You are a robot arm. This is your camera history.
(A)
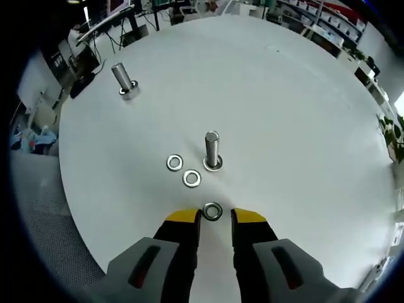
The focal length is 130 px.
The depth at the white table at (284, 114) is 168 mm.
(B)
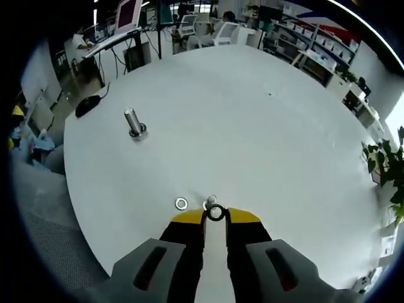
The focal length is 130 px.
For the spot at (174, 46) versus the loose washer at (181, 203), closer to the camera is the loose washer at (181, 203).
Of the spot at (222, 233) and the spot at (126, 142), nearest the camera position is the spot at (222, 233).
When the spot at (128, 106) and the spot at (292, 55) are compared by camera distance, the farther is the spot at (292, 55).
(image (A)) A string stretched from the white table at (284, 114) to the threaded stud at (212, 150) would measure 137 mm.
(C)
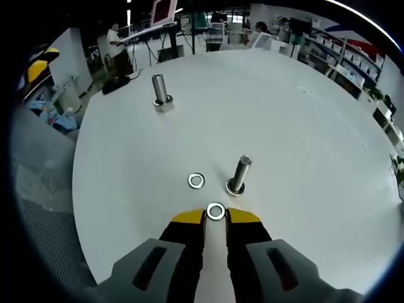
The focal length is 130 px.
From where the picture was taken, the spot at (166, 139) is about 183 mm away.
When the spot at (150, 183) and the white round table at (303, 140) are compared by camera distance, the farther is the white round table at (303, 140).
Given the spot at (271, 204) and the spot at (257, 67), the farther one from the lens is the spot at (257, 67).
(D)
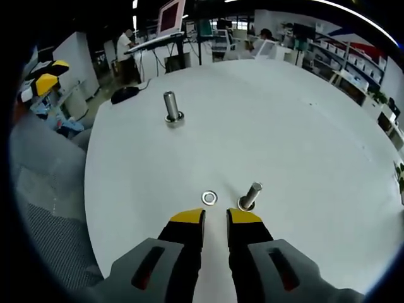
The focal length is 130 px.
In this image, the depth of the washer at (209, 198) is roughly 154 mm.
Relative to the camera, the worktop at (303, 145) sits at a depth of 201 mm.
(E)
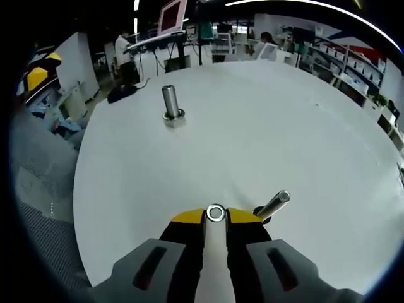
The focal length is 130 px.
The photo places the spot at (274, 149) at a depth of 173 mm.
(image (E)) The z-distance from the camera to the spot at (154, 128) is 210 mm.
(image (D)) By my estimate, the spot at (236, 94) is 317 mm from the camera.
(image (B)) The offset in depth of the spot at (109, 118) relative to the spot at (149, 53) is -1253 mm.
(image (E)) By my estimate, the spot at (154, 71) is 1539 mm from the camera.
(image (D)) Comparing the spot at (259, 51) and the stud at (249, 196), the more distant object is the spot at (259, 51).
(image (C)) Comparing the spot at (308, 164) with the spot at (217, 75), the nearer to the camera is the spot at (308, 164).
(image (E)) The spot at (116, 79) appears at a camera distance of 2672 mm.
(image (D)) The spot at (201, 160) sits 190 mm from the camera.
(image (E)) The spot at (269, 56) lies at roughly 1633 mm from the camera.
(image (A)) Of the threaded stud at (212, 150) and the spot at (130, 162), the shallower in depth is the threaded stud at (212, 150).
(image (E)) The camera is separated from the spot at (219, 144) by 181 mm.
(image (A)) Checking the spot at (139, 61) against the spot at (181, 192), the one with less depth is the spot at (181, 192).
